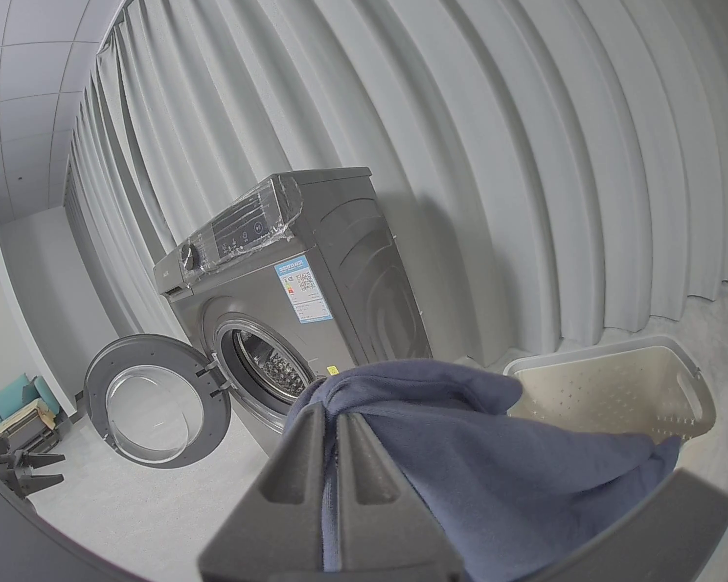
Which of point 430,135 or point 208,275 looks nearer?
point 208,275

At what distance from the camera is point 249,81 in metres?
0.803

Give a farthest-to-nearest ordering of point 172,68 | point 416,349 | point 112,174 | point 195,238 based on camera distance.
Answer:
1. point 112,174
2. point 172,68
3. point 416,349
4. point 195,238

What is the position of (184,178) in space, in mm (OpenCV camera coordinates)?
(-945, -598, 1065)

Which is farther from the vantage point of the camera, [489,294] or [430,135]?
[489,294]

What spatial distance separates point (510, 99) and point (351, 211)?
627mm

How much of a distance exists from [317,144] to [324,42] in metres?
0.385

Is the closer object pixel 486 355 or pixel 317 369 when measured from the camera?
pixel 317 369

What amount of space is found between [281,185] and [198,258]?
10.69 inches

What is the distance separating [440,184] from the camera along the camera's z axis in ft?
2.407

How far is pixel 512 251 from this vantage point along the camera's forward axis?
0.799 m

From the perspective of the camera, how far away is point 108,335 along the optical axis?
8.598 feet

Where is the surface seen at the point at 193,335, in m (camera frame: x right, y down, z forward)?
(-0.496, 0.141, 0.644)

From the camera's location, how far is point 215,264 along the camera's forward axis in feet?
1.438

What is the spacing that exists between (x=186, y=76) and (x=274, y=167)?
0.728 metres

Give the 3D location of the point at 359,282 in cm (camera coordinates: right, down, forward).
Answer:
(-0.8, -1.5, 47.7)

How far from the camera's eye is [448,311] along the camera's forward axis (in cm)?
99.5

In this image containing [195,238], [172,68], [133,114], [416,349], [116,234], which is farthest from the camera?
[116,234]

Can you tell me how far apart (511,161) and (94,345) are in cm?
469.5

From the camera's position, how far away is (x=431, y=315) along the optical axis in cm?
96.9

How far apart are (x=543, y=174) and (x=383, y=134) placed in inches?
21.16

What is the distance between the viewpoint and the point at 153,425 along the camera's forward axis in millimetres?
550

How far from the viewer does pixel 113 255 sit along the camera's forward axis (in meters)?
1.515
